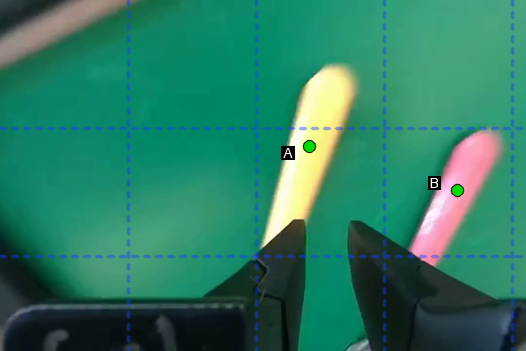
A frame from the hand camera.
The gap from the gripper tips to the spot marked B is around 0.102 meters.
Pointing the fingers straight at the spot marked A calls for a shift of 0.005 meters to the left and 0.015 meters up.
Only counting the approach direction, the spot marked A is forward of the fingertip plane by 0.063 meters.
